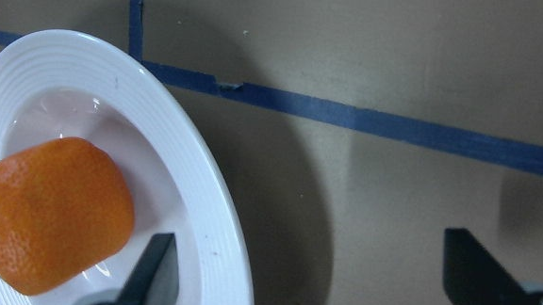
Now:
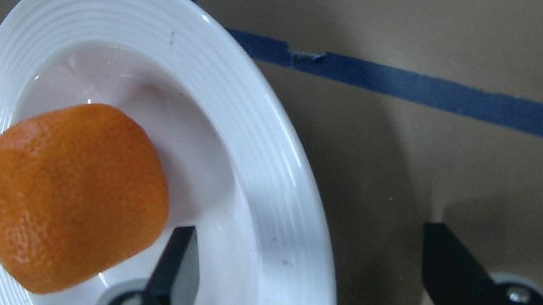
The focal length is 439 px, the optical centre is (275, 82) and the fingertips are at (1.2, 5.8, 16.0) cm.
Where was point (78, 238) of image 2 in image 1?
[55, 248]
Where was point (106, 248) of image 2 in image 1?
[78, 254]
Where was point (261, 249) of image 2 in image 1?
[199, 245]
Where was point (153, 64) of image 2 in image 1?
[107, 103]
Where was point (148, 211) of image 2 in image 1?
[113, 222]
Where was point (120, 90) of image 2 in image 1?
[87, 122]
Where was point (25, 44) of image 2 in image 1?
[5, 91]
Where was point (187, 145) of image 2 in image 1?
[145, 164]
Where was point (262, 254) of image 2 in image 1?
[199, 248]
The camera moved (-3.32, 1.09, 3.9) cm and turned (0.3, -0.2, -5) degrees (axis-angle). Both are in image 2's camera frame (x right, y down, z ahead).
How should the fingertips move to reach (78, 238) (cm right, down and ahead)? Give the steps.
In image 1: (55, 248)
Lens distortion: small
Corrected for the turn = (55, 248) rotated by (-0.3, 0.2, 5) degrees = (43, 231)
Parallax in x = 43 - 78 = -35 px
Pixels from centre = 43 - 275 = -232 px
Depth = (focal length · move right - pixels from centre · move ahead) / parallax = (439 · (-3.32) - (-232) · 3.9) / (-35) = (-1457.48 - (-904.8)) / (-35) = -552.68 / (-35) = 15.8 cm
Right of the camera = (x - centre x) · depth / focal length = (78 - 275) · 15.8 / 439 = -7.1 cm
Down from the camera = (y - centre y) · depth / focal length = (238 - 82) · 15.8 / 439 = 5.6 cm
From the fingertips = (right, down, depth) - fingertips = (-7.1, 5.6, 15.8) - (1.2, 5.8, 16.0) = (-8.3, -0.2, -0.2) cm
Between the fingers? no
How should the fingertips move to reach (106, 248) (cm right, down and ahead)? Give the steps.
In image 1: (78, 254)
Lens distortion: small
Corrected for the turn = (78, 254) rotated by (-0.3, 0.2, 5) degrees = (65, 239)
Parallax in x = 65 - 106 = -41 px
Pixels from centre = 65 - 275 = -210 px
Depth = (focal length · move right - pixels from centre · move ahead) / parallax = (439 · (-3.32) - (-210) · 3.9) / (-41) = (-1457.48 - (-819)) / (-41) = -638.48 / (-41) = 15.6 cm
Right of the camera = (x - centre x) · depth / focal length = (106 - 275) · 15.6 / 439 = -6.0 cm
Down from the camera = (y - centre y) · depth / focal length = (248 - 82) · 15.6 / 439 = 5.9 cm
From the fingertips = (right, down, depth) - fingertips = (-6.0, 5.9, 15.6) - (1.2, 5.8, 16.0) = (-7.2, 0.1, -0.4) cm
Between the fingers? no
